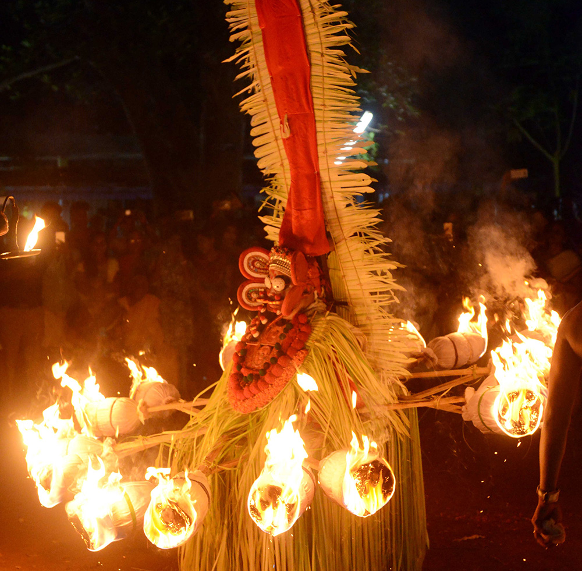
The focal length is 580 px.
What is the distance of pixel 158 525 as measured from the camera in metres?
2.05

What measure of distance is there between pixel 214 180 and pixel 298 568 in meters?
7.08

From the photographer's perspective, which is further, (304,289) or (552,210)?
(552,210)

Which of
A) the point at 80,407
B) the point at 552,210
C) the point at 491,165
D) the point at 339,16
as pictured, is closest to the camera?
the point at 339,16

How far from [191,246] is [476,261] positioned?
2861mm

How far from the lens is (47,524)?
143 inches

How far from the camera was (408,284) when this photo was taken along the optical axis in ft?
16.2

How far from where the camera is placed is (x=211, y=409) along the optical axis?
2.53 m

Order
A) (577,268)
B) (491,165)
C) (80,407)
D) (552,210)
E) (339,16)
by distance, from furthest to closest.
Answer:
(491,165), (552,210), (577,268), (80,407), (339,16)

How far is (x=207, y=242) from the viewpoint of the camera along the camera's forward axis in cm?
558

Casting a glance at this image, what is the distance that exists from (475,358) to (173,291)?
297 centimetres

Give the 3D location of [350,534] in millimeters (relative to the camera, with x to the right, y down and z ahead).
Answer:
(253, 1055, 2455)

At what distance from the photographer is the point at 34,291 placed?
5.31 m

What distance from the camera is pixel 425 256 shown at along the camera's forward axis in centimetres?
497

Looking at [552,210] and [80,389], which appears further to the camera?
[552,210]

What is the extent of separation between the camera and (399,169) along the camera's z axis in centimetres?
750

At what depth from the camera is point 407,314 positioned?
5.04 meters

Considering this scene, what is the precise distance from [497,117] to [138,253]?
14554 mm

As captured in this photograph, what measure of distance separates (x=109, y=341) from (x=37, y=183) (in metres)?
5.79

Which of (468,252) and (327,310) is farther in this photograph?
(468,252)

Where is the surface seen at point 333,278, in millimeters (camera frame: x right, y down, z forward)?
(183, -30, 2520)

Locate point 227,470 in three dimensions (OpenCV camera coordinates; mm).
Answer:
(-265, 768, 2412)

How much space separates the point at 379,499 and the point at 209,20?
7.55 meters
